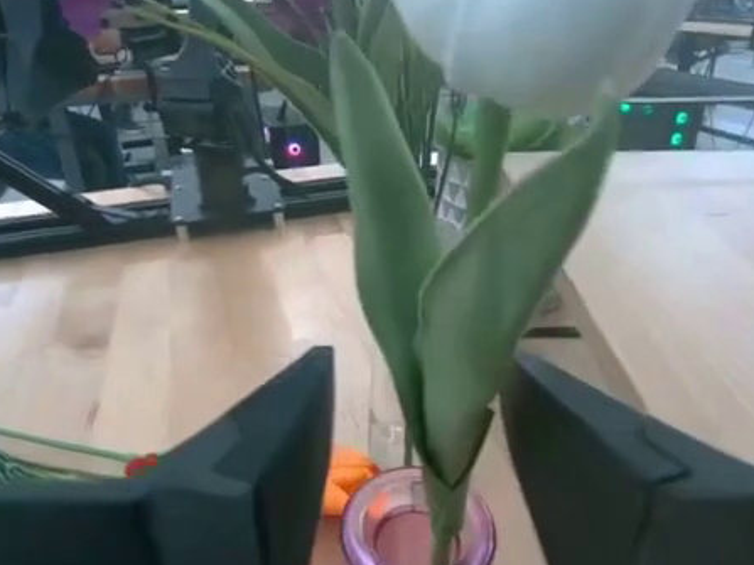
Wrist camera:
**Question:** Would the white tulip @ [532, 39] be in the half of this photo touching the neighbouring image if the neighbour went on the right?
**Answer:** yes

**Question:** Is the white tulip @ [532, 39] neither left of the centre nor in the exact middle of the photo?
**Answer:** yes

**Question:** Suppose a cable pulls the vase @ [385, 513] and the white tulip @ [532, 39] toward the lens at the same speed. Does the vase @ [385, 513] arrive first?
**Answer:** no

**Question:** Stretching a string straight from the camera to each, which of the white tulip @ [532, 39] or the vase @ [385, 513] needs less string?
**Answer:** the white tulip

